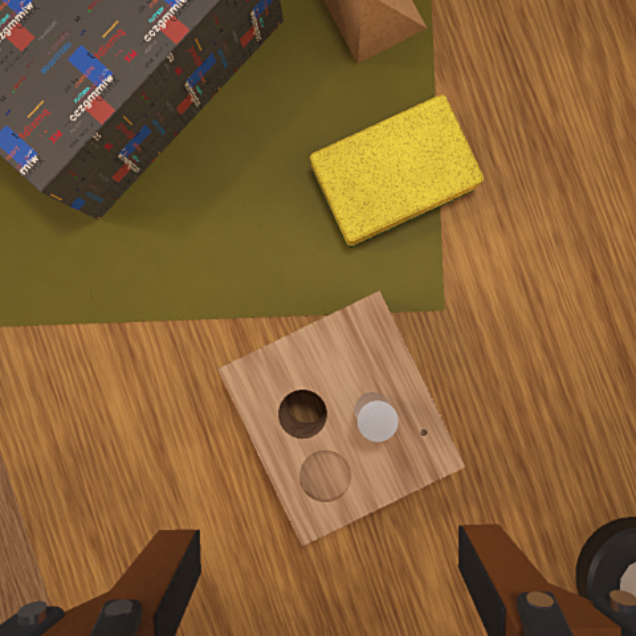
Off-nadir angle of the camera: 2°
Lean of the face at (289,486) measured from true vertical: 90°
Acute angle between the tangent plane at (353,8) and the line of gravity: 0°
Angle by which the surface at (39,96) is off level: 0°
